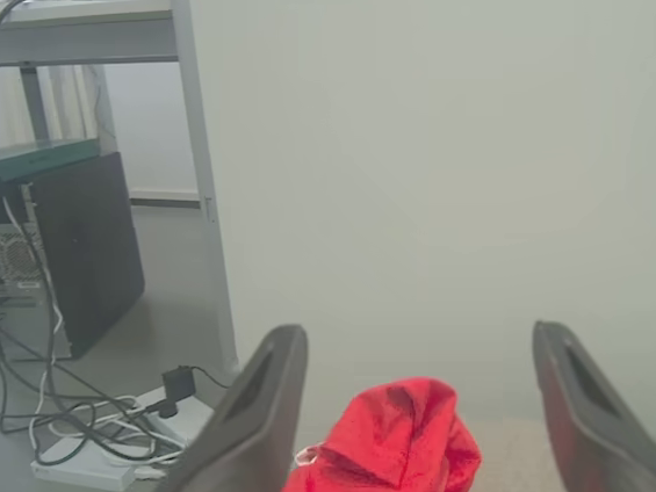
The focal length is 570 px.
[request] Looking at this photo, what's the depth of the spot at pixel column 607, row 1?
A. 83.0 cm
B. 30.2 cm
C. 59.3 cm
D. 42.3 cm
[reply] C. 59.3 cm
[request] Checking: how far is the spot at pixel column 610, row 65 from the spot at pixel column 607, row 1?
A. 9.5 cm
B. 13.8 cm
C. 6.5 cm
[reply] C. 6.5 cm
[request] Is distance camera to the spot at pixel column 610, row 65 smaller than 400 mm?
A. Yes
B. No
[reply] B. No
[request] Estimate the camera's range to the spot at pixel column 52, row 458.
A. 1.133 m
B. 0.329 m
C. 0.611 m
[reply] A. 1.133 m
